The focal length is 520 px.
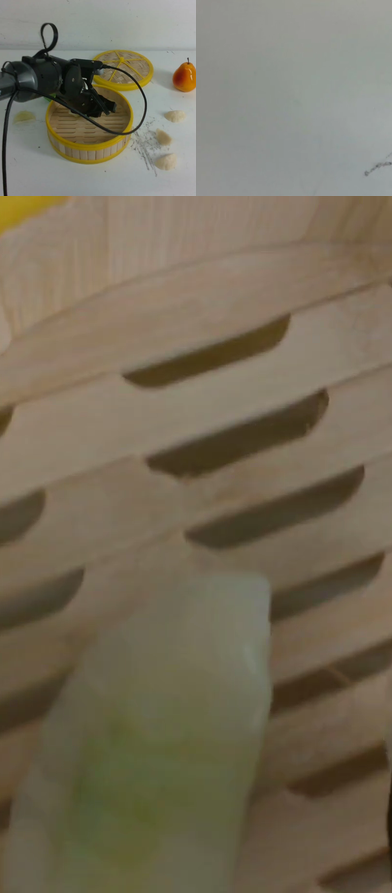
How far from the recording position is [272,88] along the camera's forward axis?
315 mm

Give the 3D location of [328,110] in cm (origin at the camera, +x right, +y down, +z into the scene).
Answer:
(1.9, 0.7, 29.3)

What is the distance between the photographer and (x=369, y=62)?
0.290 m

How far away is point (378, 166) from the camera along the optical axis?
0.876 feet

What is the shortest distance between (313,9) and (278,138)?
81 mm

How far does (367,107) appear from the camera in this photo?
28.1cm

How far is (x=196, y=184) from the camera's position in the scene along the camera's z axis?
1.039ft

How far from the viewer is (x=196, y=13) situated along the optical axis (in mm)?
362

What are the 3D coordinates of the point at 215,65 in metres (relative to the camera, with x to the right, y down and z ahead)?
(-0.048, -0.020, 0.341)

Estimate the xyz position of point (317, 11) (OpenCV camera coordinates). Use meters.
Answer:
(0.014, -0.052, 0.318)

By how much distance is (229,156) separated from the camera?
0.313 metres

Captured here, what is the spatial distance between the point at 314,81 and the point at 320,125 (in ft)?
0.090

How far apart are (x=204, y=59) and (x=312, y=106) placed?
0.086m

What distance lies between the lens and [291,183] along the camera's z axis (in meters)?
0.288

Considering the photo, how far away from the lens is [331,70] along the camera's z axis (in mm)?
300

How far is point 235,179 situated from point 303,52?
0.083m
